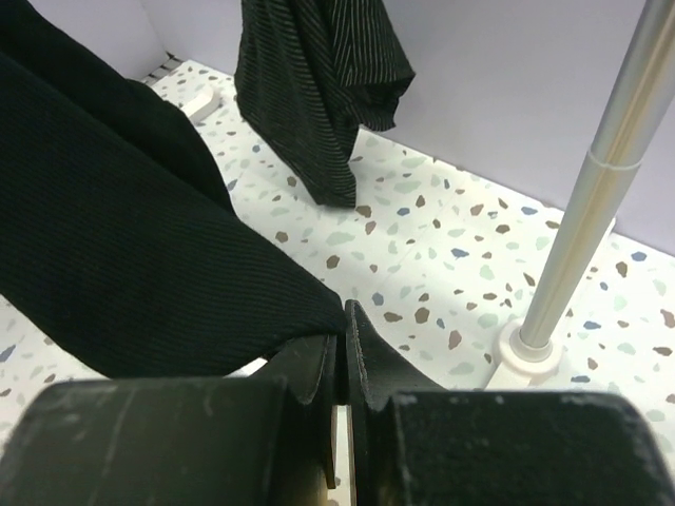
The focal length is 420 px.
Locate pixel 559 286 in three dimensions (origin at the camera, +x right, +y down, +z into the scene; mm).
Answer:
(142, 18, 274)

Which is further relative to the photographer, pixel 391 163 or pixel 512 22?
pixel 391 163

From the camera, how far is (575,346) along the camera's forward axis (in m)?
0.395

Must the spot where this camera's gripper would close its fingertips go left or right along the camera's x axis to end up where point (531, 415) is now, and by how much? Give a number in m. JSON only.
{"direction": "right", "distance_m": 0.016}

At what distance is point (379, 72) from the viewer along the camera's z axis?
1.183 ft

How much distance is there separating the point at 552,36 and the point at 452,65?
105 mm

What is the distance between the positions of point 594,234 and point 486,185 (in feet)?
0.992

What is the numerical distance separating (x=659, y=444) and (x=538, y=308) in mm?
170

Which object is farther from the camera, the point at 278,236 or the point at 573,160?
the point at 278,236

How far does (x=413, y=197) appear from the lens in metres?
0.520

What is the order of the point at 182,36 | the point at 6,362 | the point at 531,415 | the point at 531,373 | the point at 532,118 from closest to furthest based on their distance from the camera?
the point at 531,415
the point at 531,373
the point at 532,118
the point at 6,362
the point at 182,36

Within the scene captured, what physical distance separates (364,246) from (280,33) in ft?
0.779

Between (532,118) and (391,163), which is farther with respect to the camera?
(391,163)

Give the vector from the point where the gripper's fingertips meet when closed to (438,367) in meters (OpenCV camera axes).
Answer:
(0.091, 0.087, 0.253)

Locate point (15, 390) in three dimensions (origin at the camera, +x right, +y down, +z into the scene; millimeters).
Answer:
(-356, 141, 442)

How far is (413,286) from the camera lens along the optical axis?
0.452 meters

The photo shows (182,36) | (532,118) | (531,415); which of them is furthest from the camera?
(182,36)

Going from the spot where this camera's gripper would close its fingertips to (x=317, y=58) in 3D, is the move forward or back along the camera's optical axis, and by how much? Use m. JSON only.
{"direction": "forward", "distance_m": 0.215}

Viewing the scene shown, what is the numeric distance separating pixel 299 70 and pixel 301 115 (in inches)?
2.07

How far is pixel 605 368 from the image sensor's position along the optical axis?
38.1cm

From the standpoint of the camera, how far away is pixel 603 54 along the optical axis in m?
0.346

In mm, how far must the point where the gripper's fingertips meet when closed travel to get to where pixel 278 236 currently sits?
375

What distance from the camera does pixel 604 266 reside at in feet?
1.434

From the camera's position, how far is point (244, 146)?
2.005 ft

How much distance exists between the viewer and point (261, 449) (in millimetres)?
33

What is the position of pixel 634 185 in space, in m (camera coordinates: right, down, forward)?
(0.287, -0.074, 0.409)
